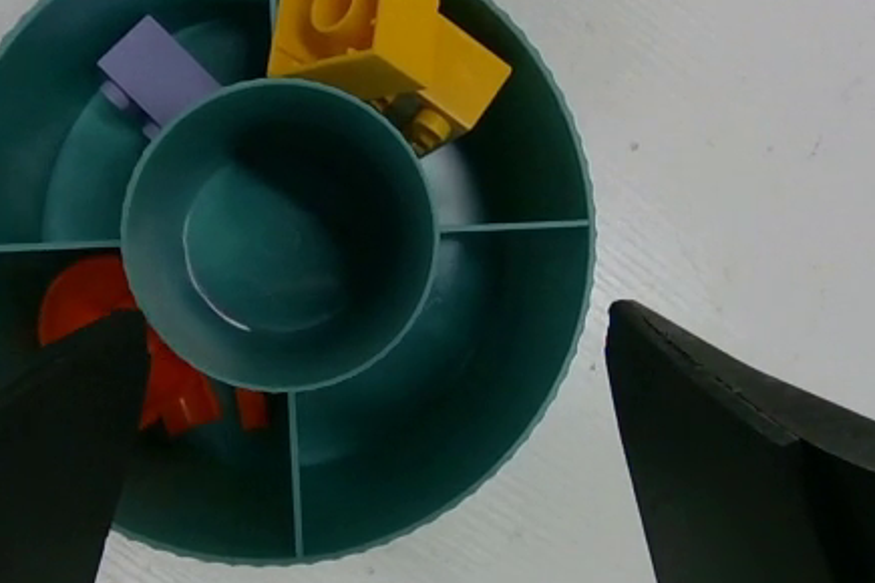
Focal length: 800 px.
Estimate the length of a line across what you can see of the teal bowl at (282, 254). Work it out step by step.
Physical span ≈ 15.1 cm
Edge pixels: (41, 1), (502, 461)
Span in pixels = √((502 − 41)² + (461 − 1)²) = 651 px
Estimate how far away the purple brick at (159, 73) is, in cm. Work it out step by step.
Physical span ≈ 2.4 cm
Edge pixels: (123, 110), (184, 49)
Span in pixels = √((184 − 123)² + (110 − 49)²) = 86 px
Depth = focal length × physical span ÷ span in pixels = 800 × 2.4 ÷ 86 = 22.3 cm
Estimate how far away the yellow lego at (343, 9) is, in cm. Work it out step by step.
Physical span ≈ 3.6 cm
Edge pixels: (278, 7), (437, 13)
Span in pixels = √((437 − 278)² + (13 − 7)²) = 159 px
Depth = focal length × physical span ÷ span in pixels = 800 × 3.6 ÷ 159 = 18.1 cm
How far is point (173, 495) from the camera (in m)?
0.200
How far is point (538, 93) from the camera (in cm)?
19.8
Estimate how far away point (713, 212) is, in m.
0.300
